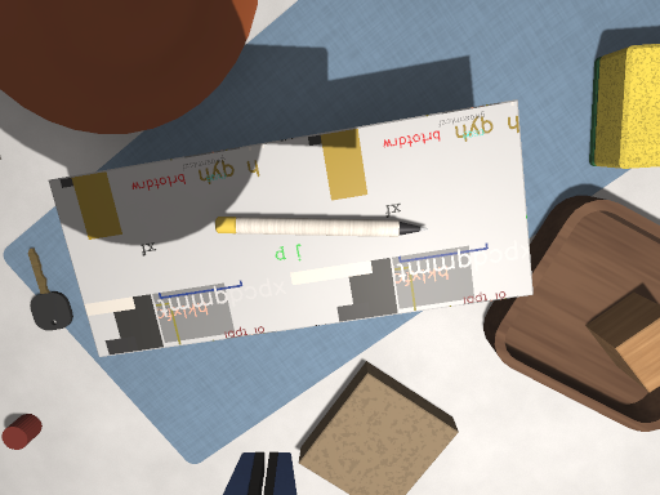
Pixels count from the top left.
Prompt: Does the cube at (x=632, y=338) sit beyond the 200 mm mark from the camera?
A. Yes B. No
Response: A. Yes

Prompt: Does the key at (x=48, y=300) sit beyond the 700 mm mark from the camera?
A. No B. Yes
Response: A. No

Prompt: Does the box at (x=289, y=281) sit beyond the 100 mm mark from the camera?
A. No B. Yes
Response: B. Yes

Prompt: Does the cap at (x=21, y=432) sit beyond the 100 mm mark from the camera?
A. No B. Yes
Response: B. Yes

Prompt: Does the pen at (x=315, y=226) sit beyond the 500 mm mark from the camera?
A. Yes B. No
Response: B. No

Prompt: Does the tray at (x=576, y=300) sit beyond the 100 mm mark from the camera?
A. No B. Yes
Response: B. Yes

